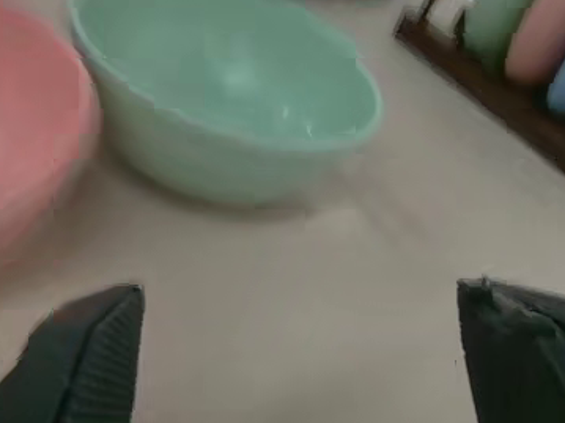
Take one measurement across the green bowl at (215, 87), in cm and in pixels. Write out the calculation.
True span ≈ 11.5 cm
Endpoints: (71, 15), (347, 153)
Span in pixels = √((347 - 71)² + (153 - 15)²) = 309 px
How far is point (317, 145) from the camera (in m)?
0.228
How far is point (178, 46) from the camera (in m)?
0.302
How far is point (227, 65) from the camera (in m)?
0.317
